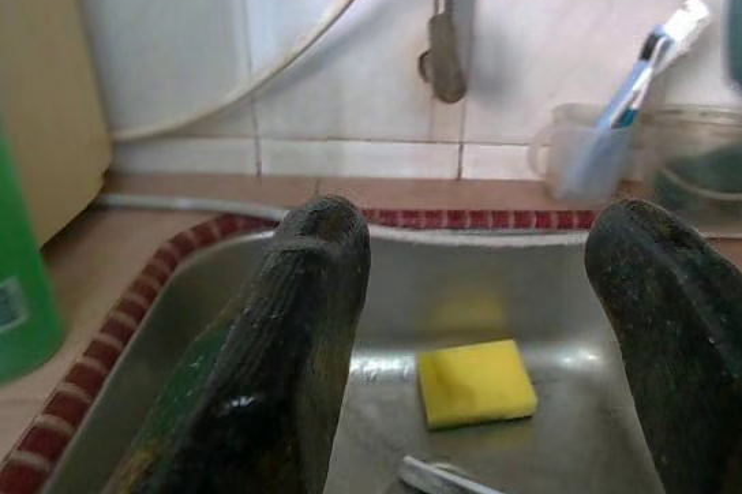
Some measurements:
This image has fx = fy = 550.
Is pulling the mug to the left in the photo a way to move it away from the yellow sponge?
[A] yes
[B] no
-> B
After the yellow sponge and the mug trade places, the yellow sponge ends up on which side of where it started in the image, right or left?
[A] right
[B] left
-> A
Turn the image a quarter turn counterclockwise. Which of the yellow sponge or the mug would then be further left?
[A] the mug
[B] the yellow sponge
-> A
In a coordinate system for this image where y increases upward, would the mug get a higher y value than the yellow sponge?
[A] no
[B] yes
-> B
